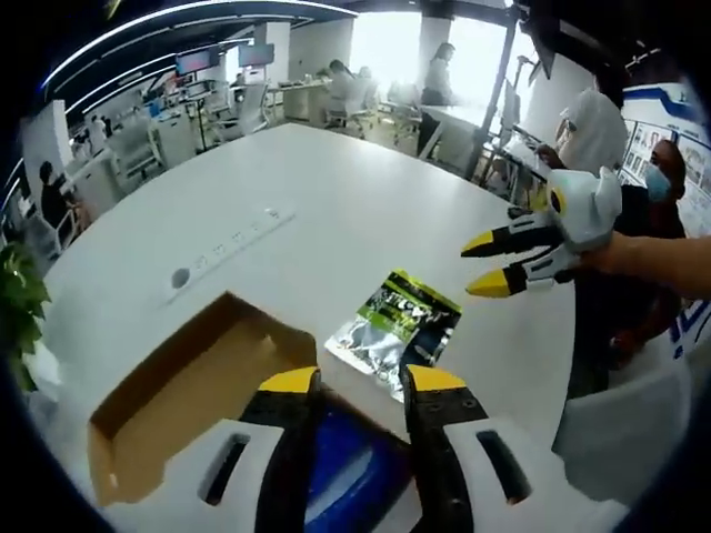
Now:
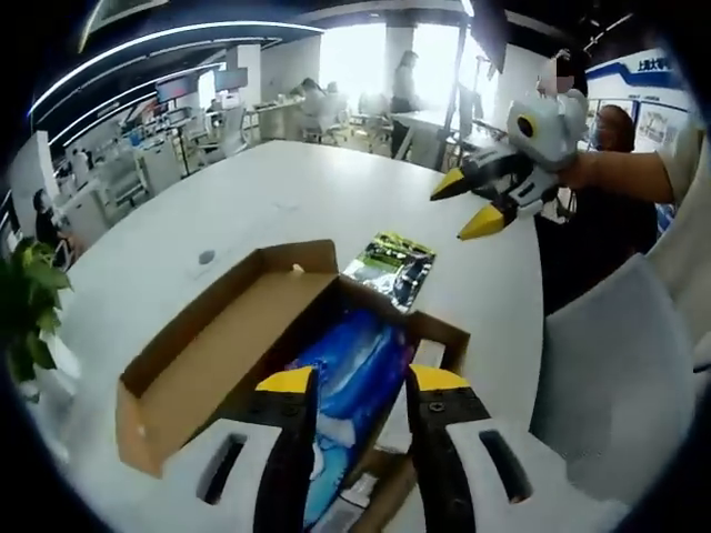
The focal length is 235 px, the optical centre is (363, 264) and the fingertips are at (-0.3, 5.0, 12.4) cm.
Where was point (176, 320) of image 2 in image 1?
[144, 364]
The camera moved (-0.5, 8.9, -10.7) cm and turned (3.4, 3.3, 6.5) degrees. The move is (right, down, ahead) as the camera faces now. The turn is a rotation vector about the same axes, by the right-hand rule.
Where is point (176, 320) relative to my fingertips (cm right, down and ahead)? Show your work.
Same point in image 1: (144, 364)
Lens distortion: too large to triangulate
Depth by eye ≈ 22.3 cm
Right of the camera ≈ -24.0 cm
Down from the camera ≈ 7.2 cm
From the fingertips = (right, down, depth) - fingertips = (-24.0, 7.2, 22.3) - (-0.3, 5.0, 12.4) = (-23.7, 2.2, 9.9) cm
Between the fingers? no
